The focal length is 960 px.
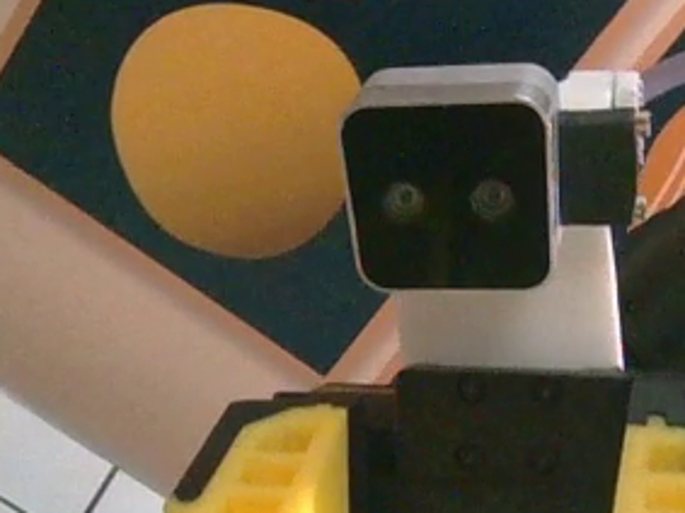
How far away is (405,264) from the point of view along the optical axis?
0.195 m

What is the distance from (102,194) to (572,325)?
0.562 metres

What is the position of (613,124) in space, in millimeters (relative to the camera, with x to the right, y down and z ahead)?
(52, -25, 182)

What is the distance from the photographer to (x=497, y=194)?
18.5 cm

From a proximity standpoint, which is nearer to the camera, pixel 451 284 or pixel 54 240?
pixel 451 284

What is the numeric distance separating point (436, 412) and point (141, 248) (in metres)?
0.546

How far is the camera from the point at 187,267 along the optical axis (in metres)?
0.724

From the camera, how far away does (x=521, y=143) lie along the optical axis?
18.0 centimetres

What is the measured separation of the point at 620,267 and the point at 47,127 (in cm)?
52.0

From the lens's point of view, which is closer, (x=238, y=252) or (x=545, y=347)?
(x=545, y=347)

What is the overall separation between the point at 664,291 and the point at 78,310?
559 mm

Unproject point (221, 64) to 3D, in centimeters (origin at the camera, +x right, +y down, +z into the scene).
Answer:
(-8.0, -12.8, 67.8)

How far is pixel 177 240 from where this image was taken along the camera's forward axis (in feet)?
2.357

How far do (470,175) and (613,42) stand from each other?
0.506 metres

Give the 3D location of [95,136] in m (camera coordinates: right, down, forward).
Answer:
(-0.171, -0.082, 0.701)

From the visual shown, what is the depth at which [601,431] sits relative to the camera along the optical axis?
0.638ft

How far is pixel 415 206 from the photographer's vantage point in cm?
19.0

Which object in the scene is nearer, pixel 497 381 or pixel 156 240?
pixel 497 381

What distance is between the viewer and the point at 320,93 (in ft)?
2.224

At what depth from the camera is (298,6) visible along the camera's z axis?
0.662 metres

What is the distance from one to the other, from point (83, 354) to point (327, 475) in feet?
1.987
